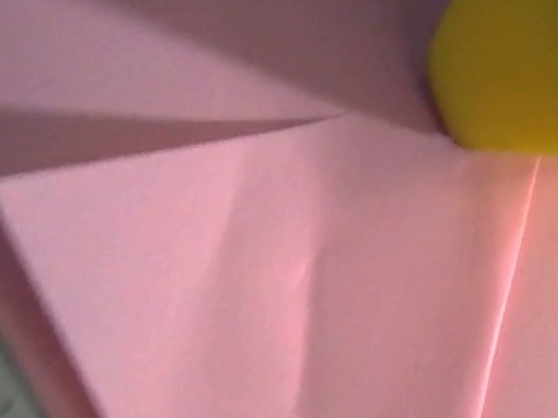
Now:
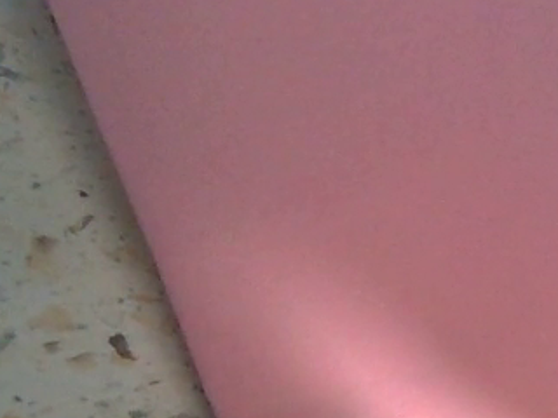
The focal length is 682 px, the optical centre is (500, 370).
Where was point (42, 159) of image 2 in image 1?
out of view
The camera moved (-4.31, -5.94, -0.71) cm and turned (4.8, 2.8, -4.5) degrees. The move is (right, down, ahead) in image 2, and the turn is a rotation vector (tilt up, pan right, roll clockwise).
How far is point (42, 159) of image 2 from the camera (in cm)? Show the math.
Match in image 1: out of view, so can't triangulate
Estimated depth: about 8.2 cm
